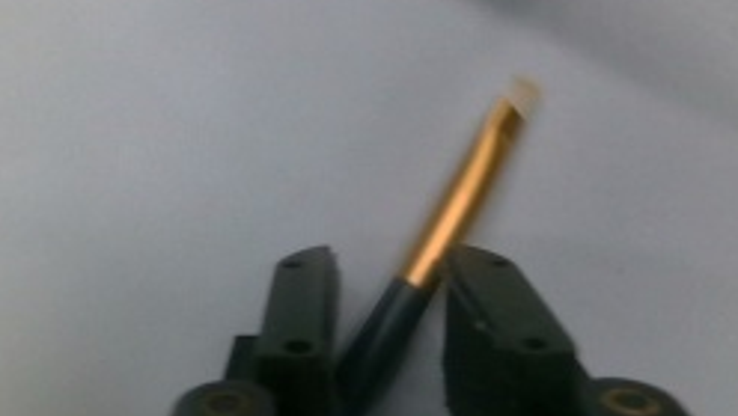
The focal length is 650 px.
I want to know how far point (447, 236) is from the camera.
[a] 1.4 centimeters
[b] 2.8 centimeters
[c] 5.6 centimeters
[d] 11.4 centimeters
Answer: d
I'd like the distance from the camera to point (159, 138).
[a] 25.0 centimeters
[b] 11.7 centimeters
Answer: b
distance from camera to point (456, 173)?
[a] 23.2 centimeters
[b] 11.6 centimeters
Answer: b
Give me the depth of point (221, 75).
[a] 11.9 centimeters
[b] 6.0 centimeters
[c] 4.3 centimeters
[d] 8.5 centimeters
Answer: a
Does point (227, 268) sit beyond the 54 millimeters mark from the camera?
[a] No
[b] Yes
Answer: b
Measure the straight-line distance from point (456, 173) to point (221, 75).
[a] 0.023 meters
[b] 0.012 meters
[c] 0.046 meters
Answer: c
